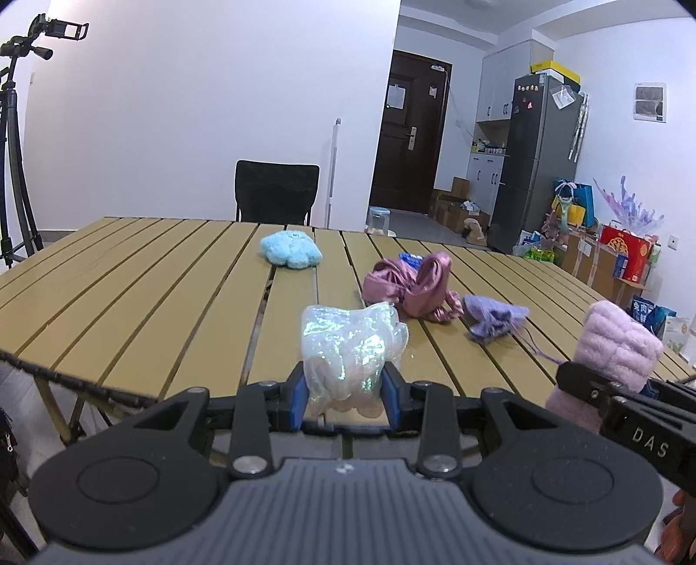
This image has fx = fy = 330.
Estimate how far from the lens point (490, 206) is. Roughly is fine. Tell me briefly. Maybe 3.5 m.
Estimate how far from the lens point (549, 254) is. Roughly is fine. Tell me briefly. Maybe 2.3 m.
Estimate how far from the lens point (213, 379) is. Roughly is fine. Tell me briefly. Maybe 0.2 m.
Estimate how far from the lens point (608, 262) is. Roughly is fine. Tell me briefly. Maybe 1.5 m.
Estimate how far from the lens point (596, 266) is. Roughly is fine. Tell me briefly. Maybe 1.6 m.
Estimate how far from the lens point (256, 171) is. Roughly is fine. Tell me briefly. Maybe 1.3 m.
How far away from the viewer does point (363, 227) sit? Roughly is fine. Answer in a sentence. The camera is 1.9 m from point (363, 227).
